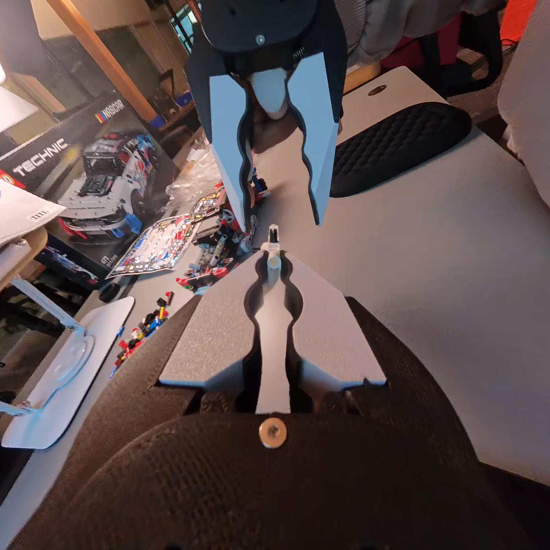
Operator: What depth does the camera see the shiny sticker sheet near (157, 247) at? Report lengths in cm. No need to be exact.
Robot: The shiny sticker sheet near (157, 247) sits 48 centimeters from the camera.
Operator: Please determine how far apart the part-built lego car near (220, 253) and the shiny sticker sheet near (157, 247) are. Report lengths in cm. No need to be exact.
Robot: A straight line from the part-built lego car near (220, 253) to the shiny sticker sheet near (157, 247) would be 24 centimeters long.
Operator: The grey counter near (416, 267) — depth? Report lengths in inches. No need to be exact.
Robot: The distance between the lens and the grey counter near (416, 267) is 8 inches.
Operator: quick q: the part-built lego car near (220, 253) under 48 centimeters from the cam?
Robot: Yes
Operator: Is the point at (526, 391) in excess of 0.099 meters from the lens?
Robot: Yes
